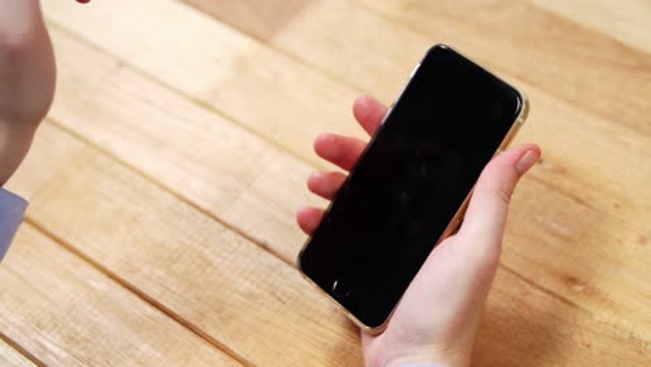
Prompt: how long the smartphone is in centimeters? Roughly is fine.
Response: 14 centimetres

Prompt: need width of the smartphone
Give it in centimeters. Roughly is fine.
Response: 6 centimetres

